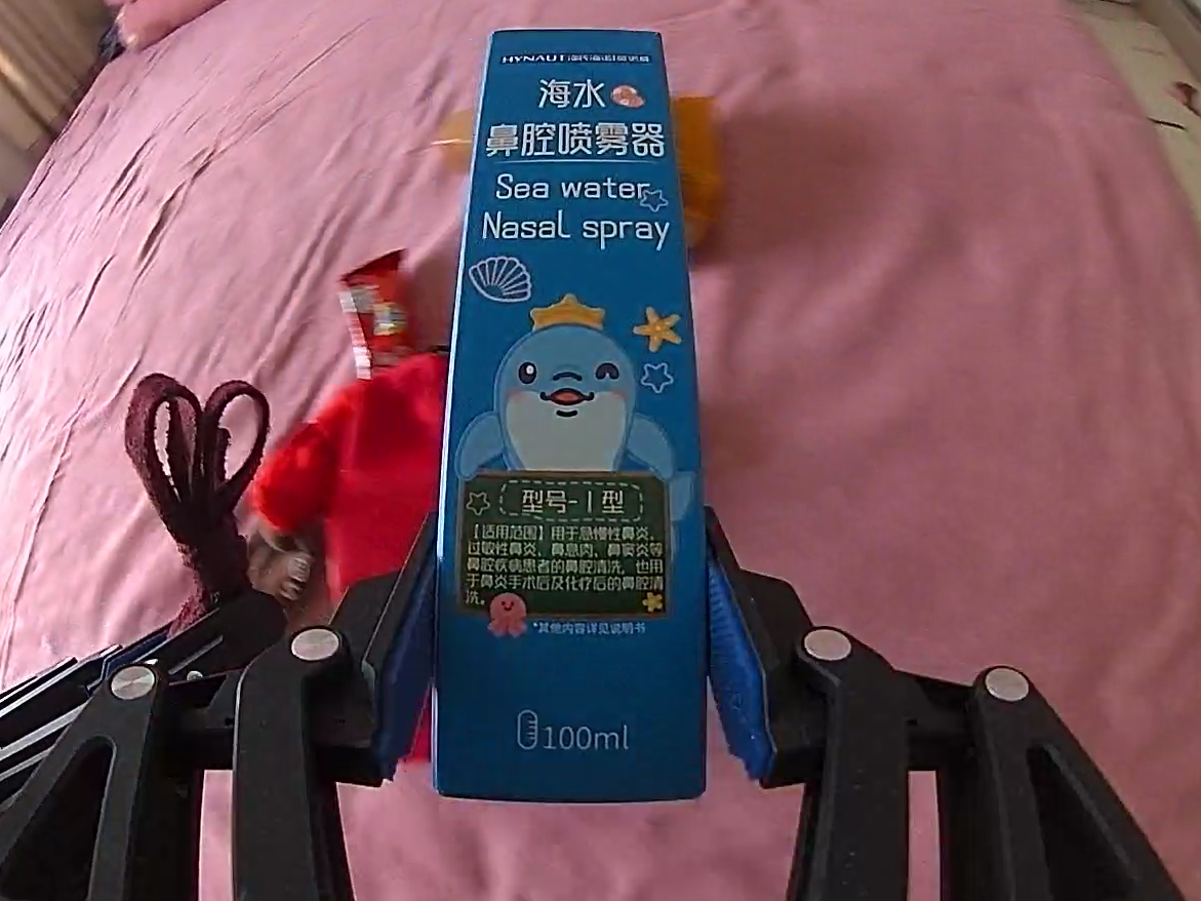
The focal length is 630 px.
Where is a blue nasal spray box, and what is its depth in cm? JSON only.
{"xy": [572, 538], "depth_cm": 10.4}
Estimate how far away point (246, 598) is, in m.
0.152
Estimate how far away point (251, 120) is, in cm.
66.2
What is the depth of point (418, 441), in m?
0.312
